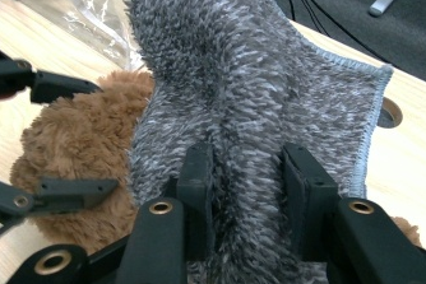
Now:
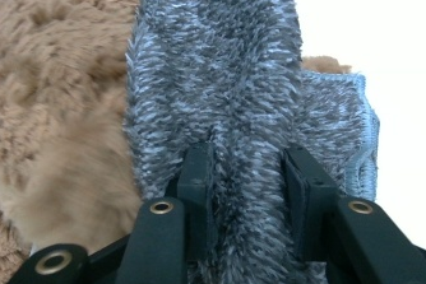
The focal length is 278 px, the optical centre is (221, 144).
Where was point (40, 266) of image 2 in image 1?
on the gripper
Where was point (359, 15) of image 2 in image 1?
[421, 170]
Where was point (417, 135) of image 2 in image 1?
out of view
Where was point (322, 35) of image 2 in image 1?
[389, 185]
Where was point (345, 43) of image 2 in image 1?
[409, 196]
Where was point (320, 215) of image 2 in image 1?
on the gripper
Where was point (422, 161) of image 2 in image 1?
out of view
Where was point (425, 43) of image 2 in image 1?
out of view
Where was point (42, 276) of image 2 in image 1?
on the gripper
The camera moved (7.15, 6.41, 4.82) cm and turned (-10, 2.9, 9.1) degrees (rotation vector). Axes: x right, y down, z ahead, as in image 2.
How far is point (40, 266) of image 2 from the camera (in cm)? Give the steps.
In image 1: it moves with the camera, so can't triangulate
Depth ≈ 5.4 cm
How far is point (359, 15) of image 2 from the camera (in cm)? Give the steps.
In image 1: (421, 170)
Lens distortion: small
Without the rotation = (421, 170) rotated by (10, -2.9, -9.1) degrees = (400, 91)
Shift in y = 91 - 15 = 76 px
Pixels from centre = 91 - 144 = -53 px
Depth = (focal length × move down - pixels from centre × move ahead) / shift = (278 × 6.41 - (-53) × 4.82) / 76 = (1781.98 - (-255.46)) / 76 = 2037.44 / 76 = 26.8 cm
